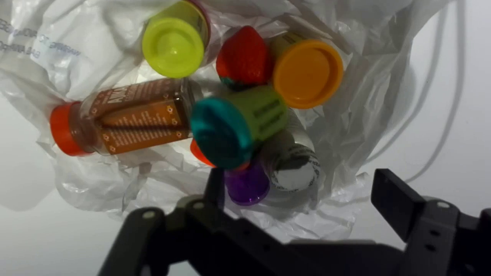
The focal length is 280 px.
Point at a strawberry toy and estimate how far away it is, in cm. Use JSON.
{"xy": [244, 60], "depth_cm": 19.7}
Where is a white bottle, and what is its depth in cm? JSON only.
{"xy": [287, 155], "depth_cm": 19.9}
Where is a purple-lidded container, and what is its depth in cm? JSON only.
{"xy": [247, 181], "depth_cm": 22.4}
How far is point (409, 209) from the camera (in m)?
0.126
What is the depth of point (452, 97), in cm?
29.7
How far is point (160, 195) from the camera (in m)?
0.244
